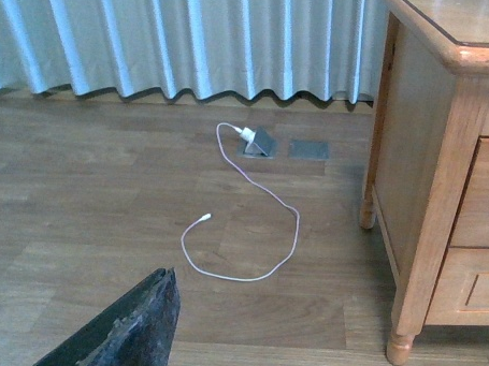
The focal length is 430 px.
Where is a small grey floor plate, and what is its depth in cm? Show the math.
Pixel: (308, 150)
Edge pixels: (289, 149), (328, 151)
Size in the image = sqrt((328 - 289)^2 + (151 - 149)^2) = 39 px
Actual size: about 12.0 cm
Depth = focal length * actual size / size in the image = 430 * 12.0 / 39 = 132.3 cm
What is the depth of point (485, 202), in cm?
49.2
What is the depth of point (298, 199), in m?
1.099
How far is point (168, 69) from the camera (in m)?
1.523
